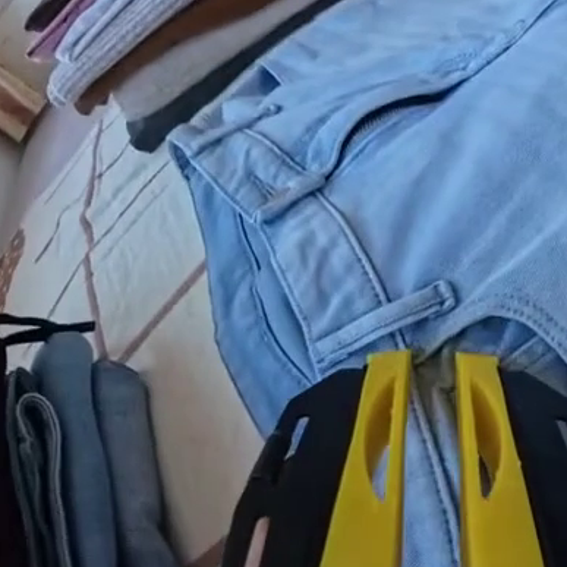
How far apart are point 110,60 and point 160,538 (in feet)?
1.821

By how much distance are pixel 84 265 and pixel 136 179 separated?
0.153 meters

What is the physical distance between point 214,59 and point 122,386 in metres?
0.469

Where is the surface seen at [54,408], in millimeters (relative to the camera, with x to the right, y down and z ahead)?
(-187, 87, 302)

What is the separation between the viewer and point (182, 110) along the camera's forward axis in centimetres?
62.3

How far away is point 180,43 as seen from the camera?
1.790ft

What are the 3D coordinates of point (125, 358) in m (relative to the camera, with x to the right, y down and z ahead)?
(-0.178, 0.075, 0.448)

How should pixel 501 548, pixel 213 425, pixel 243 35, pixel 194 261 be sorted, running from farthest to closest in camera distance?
pixel 243 35
pixel 194 261
pixel 213 425
pixel 501 548

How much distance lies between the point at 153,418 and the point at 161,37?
48.7cm

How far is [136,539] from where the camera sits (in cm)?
25.3

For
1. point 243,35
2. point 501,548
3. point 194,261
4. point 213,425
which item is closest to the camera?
point 501,548

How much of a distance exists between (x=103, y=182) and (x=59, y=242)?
14.3 cm

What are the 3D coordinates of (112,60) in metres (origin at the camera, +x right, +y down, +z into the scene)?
(-0.245, -0.299, 0.513)

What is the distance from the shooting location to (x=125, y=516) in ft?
0.867

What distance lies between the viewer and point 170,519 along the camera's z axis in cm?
30.2

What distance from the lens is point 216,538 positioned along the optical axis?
260 millimetres

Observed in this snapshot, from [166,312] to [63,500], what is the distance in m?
0.219

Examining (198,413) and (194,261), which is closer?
(198,413)

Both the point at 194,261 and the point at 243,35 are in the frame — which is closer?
the point at 194,261

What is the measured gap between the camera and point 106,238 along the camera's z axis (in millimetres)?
623

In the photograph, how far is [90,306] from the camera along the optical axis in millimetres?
561

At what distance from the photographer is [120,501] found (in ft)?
0.892
